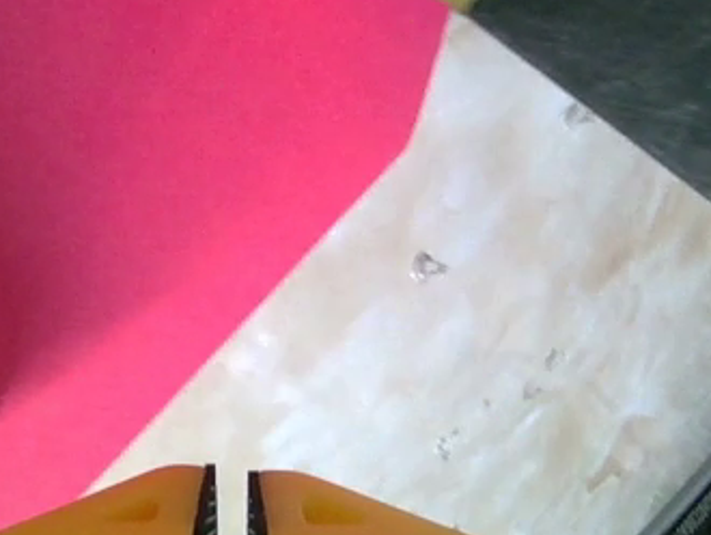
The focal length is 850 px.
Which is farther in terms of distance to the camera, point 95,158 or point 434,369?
point 434,369

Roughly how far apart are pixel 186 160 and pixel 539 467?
18.1 cm

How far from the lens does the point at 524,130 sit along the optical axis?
0.17 m

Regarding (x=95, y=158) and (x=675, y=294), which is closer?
(x=95, y=158)

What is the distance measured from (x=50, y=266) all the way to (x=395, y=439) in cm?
10.2

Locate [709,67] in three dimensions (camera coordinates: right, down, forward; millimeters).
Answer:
(30, -17, 76)

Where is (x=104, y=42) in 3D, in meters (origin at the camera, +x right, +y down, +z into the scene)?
(-0.028, -0.025, 0.090)

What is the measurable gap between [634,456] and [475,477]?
12.9 cm

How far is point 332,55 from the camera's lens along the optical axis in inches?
4.71

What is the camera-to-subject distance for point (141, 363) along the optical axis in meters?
0.12

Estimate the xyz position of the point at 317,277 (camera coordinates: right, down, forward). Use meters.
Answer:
(-0.006, 0.001, 0.139)

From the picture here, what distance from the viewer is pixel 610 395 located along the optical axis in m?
0.28

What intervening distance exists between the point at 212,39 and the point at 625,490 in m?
0.29

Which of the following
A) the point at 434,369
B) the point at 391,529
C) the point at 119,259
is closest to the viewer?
the point at 391,529

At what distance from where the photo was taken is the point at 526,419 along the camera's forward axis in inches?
9.25

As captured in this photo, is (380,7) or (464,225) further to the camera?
(464,225)

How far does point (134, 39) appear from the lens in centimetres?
9.3

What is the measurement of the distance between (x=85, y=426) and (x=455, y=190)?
82 mm

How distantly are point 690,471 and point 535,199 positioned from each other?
0.28m

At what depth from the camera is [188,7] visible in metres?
0.10

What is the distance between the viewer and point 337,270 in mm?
143

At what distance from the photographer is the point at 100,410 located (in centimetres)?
11.3

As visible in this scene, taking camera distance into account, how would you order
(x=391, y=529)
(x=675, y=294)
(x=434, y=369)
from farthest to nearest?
(x=675, y=294) → (x=434, y=369) → (x=391, y=529)
